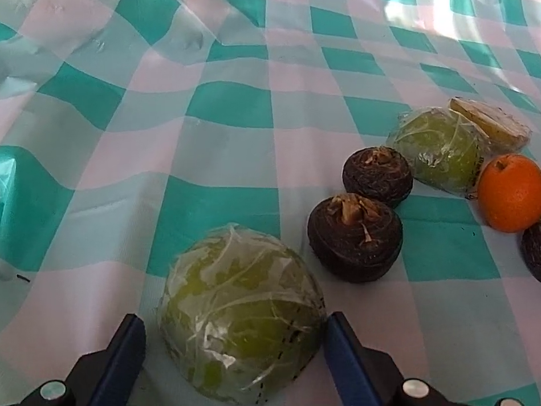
Query: Would you mind estimating how wide the green fruit located at (241, 311) is?
Result: 5.2 cm
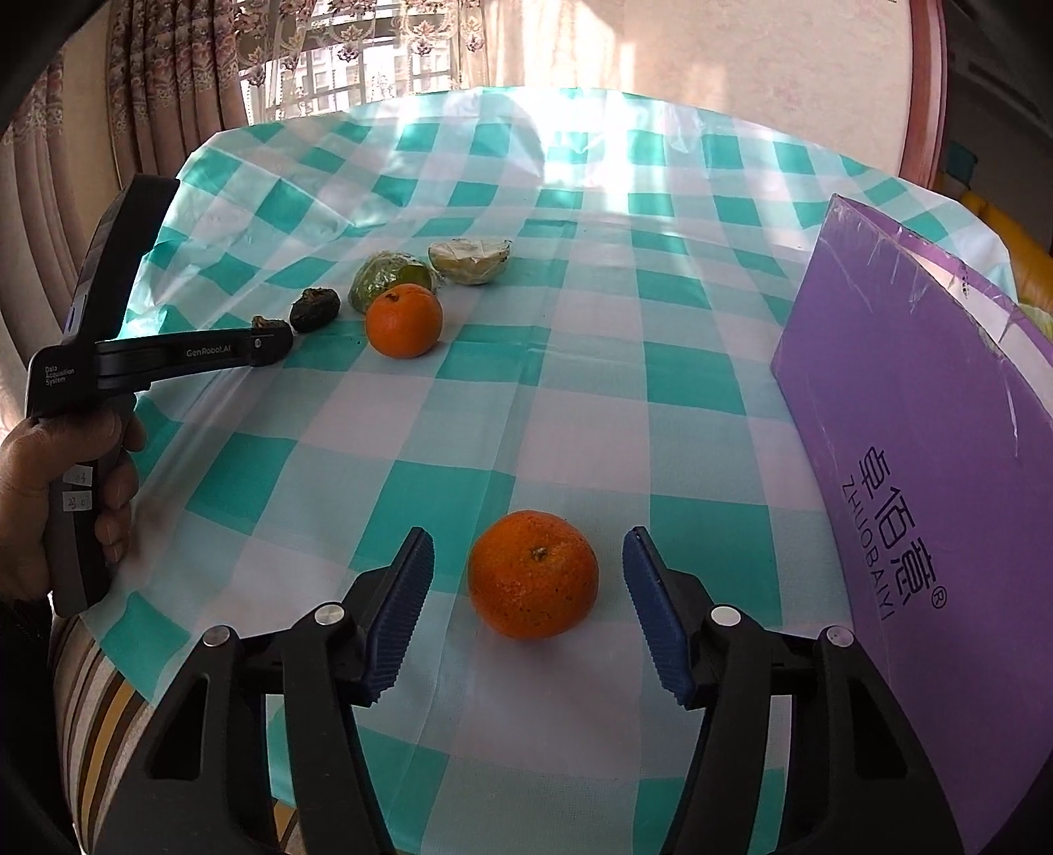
Query: Would you mind estimating how wide the large orange located at (532, 565) is?
Result: 3.9 cm
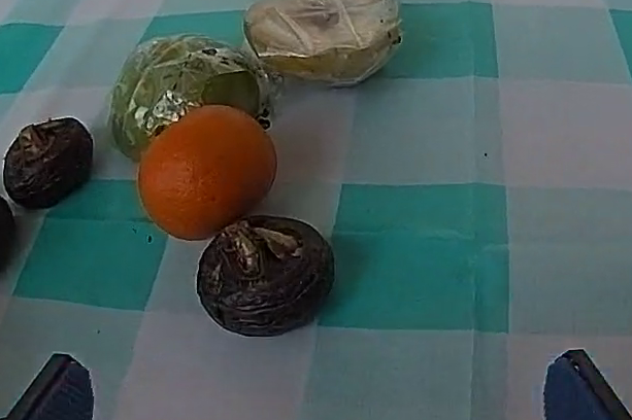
Query: Would you mind estimating how wide the dark brown wrinkled fruit located at (266, 271) is?
Result: 4.0 cm
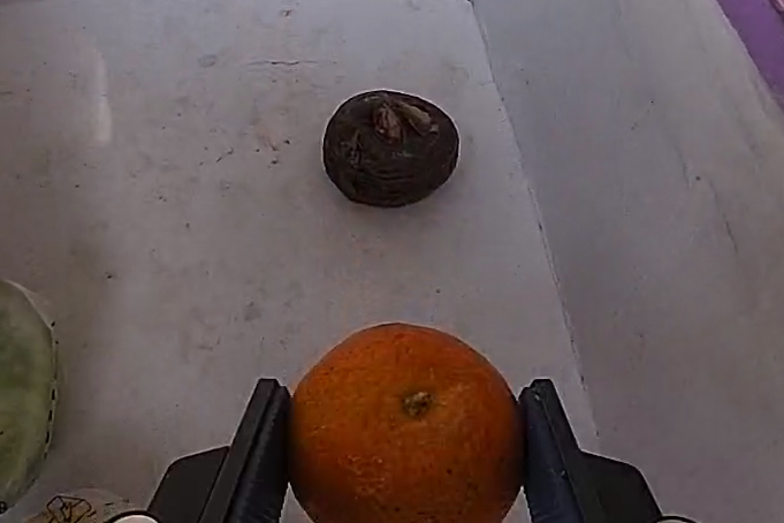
Query: Would you mind estimating how wide the small dark fruit located at (390, 145) is?
Result: 4.0 cm
